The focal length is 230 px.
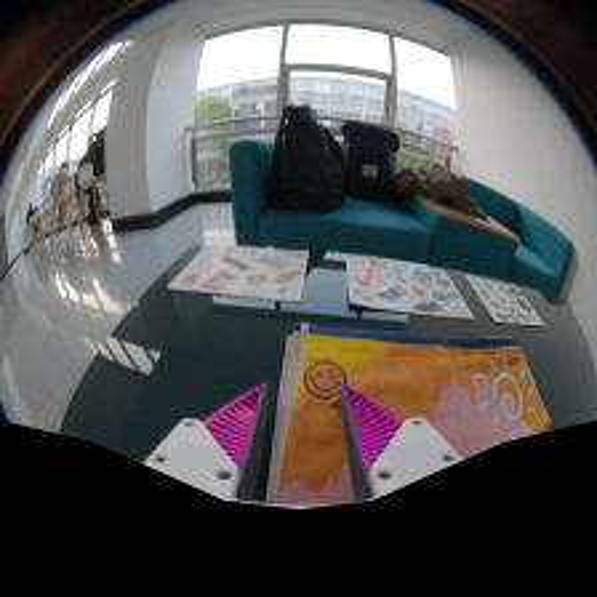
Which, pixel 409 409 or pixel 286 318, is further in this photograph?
pixel 286 318

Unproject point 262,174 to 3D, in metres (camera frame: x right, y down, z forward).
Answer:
(-0.119, -0.403, 0.681)

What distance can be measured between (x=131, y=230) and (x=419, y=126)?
352.1 cm

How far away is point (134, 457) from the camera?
0.125 m

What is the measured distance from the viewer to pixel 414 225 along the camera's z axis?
0.730 meters

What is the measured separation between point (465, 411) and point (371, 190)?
103.8 cm

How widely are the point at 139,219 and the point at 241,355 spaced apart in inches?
100.57

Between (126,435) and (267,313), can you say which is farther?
(267,313)

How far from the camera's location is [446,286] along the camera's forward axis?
1.173ft

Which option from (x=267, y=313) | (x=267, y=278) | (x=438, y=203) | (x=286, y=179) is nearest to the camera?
(x=267, y=313)

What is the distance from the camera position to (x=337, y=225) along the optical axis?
699 millimetres

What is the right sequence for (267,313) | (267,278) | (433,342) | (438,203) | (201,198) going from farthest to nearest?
(201,198) → (438,203) → (267,278) → (267,313) → (433,342)

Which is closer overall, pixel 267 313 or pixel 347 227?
pixel 267 313

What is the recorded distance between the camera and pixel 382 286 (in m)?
0.345

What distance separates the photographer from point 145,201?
1.870 metres

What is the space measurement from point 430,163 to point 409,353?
284.0 cm

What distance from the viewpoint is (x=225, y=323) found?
273 millimetres

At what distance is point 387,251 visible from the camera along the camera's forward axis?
2.373ft

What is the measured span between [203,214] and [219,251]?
220.3 centimetres

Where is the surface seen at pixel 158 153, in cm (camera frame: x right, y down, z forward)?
(-148.2, -152.5, 174.5)

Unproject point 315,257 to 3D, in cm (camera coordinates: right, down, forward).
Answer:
(3.0, -7.4, 41.8)

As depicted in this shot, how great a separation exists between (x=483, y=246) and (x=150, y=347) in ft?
3.261

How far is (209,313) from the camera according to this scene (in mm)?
288
